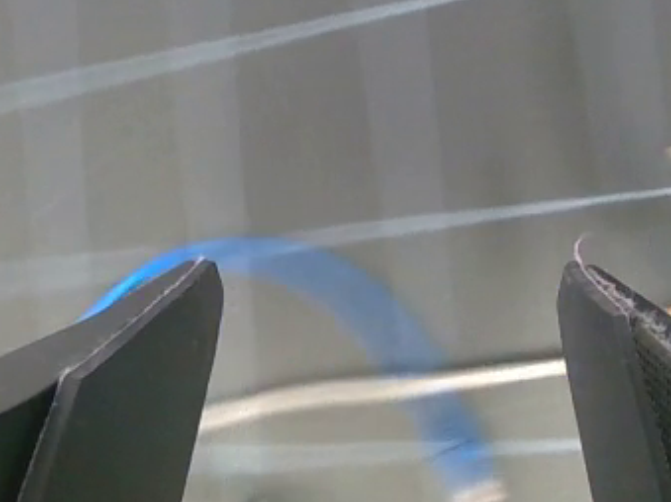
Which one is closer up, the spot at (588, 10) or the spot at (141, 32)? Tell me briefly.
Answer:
Looks like the spot at (588, 10).
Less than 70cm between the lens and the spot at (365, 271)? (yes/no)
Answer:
Yes
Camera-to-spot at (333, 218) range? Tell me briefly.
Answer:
It's about 39.5cm away.
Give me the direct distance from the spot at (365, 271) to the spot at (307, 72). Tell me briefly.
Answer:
It comes to 10.8cm.
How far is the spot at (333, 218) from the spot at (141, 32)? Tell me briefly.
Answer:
That's roughly 16.0cm.
